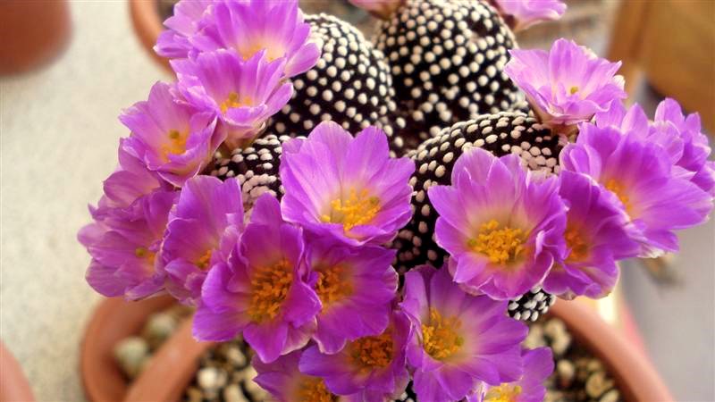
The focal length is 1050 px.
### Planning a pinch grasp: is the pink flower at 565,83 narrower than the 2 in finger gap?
yes

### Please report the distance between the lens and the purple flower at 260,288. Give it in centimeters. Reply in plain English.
In camera coordinates, the purple flower at 260,288 has a depth of 20 cm.

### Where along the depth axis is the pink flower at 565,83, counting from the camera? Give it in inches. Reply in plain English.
The distance between the lens and the pink flower at 565,83 is 9 in.

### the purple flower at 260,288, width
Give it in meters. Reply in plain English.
Side to side, the width of the purple flower at 260,288 is about 0.03 m.

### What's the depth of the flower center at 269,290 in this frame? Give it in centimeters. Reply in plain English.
From where the picture was taken, the flower center at 269,290 is about 20 cm away.

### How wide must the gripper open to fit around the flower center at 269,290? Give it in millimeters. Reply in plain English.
For the flower center at 269,290, the width is 7 mm.

